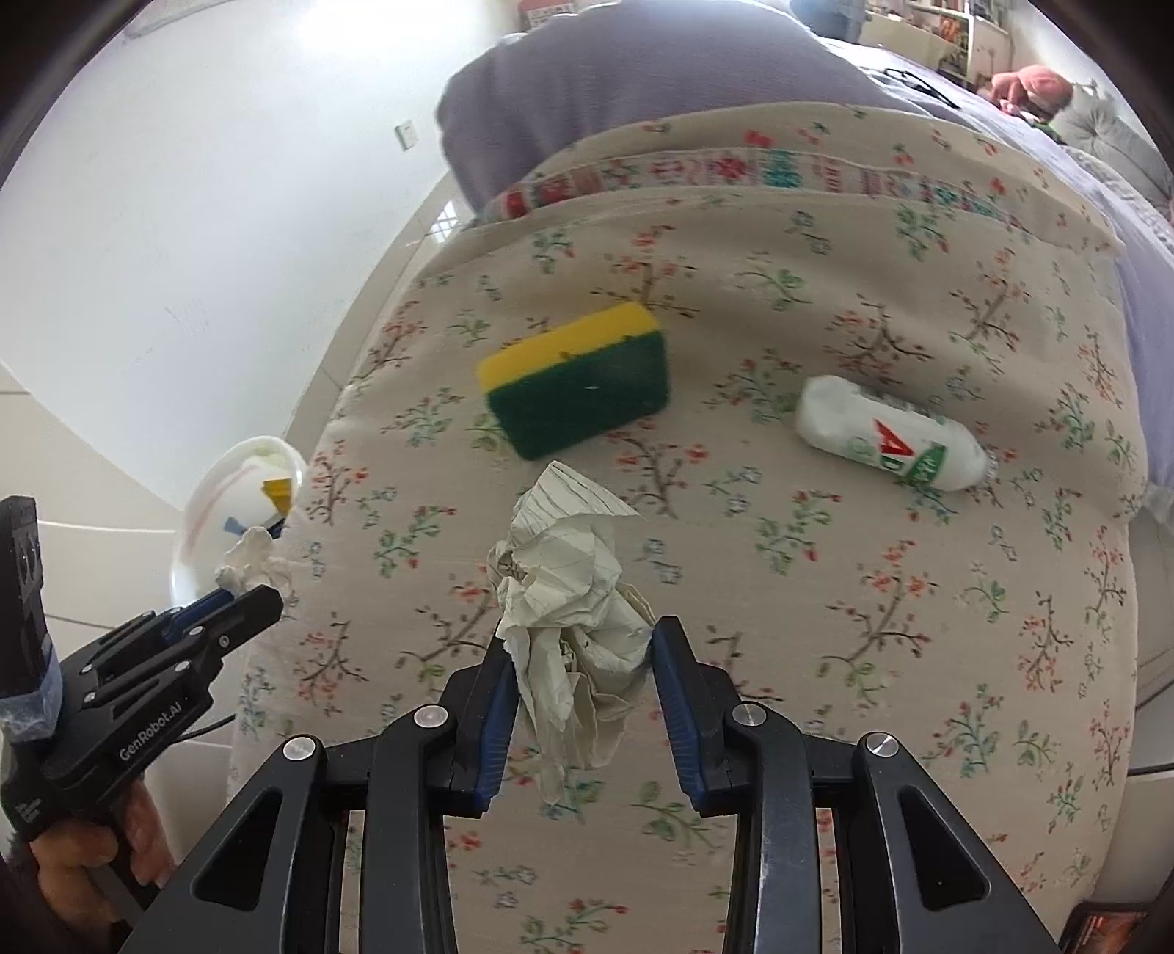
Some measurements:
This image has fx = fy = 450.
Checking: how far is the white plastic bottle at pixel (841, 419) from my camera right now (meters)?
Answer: 0.191 m
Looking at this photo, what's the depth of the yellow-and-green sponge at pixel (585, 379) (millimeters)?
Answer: 197 mm
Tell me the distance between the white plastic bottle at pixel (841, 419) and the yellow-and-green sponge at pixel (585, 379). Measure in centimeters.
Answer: 12.5 cm
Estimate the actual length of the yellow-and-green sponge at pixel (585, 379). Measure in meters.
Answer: 0.085 m
